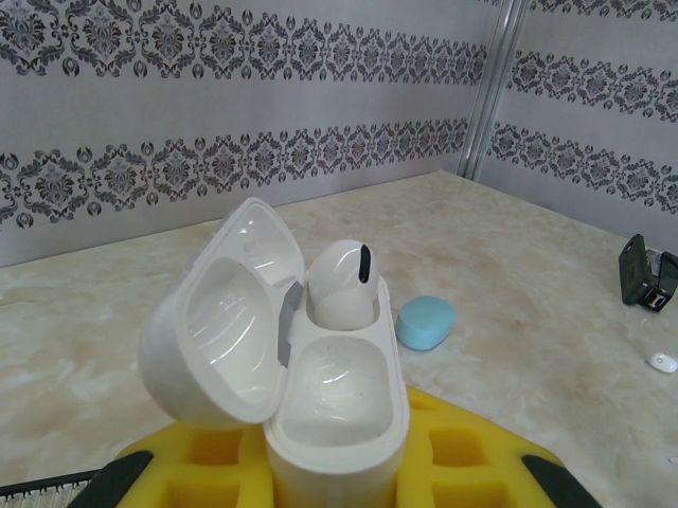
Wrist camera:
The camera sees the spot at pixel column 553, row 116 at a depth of 761 millimeters.
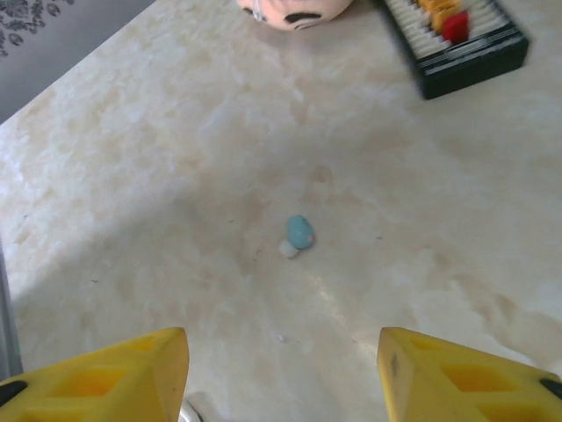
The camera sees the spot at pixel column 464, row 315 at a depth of 178 millimeters.
